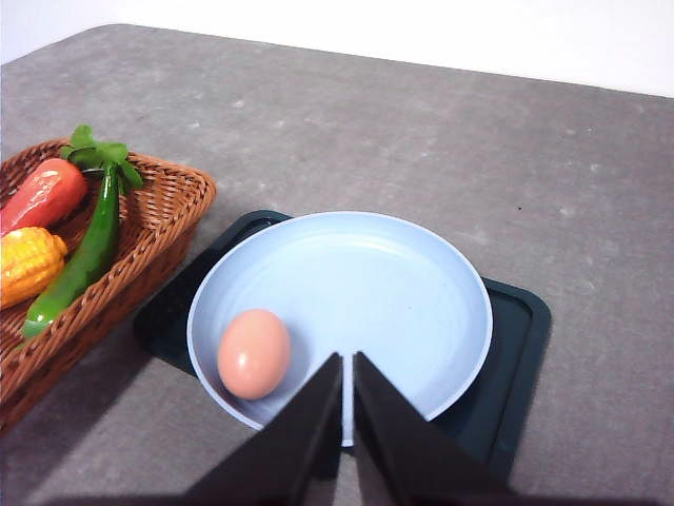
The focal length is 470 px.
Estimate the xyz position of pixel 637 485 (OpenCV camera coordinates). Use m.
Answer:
(0.158, 0.127, 0.258)

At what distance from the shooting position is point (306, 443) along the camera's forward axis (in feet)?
0.258

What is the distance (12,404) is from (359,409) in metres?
0.269

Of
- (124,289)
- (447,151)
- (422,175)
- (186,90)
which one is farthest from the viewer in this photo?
(186,90)

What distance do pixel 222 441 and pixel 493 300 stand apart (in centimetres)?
20.9

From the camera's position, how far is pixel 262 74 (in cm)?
68.1

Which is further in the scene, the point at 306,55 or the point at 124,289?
the point at 306,55

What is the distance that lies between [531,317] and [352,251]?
5.59 inches

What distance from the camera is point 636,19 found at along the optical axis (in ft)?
1.796

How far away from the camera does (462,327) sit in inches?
12.54

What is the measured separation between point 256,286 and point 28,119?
45.8 centimetres

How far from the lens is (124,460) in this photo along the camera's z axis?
27.7 cm

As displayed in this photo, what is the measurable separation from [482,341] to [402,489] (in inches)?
9.46

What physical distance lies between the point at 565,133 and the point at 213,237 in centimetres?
39.5

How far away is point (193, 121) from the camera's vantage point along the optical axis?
0.584 m

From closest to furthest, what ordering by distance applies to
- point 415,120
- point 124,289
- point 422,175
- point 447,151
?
point 124,289, point 422,175, point 447,151, point 415,120

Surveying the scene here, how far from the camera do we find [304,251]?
0.381 meters

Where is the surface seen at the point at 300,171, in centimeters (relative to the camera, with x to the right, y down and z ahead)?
(-4.7, -8.4, 49.5)

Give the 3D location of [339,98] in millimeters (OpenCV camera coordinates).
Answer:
(-8, -198, 617)

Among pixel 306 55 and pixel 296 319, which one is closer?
pixel 296 319

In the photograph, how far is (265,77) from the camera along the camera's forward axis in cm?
67.4

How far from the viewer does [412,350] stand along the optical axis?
31.6cm

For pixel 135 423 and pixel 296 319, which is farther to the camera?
pixel 296 319
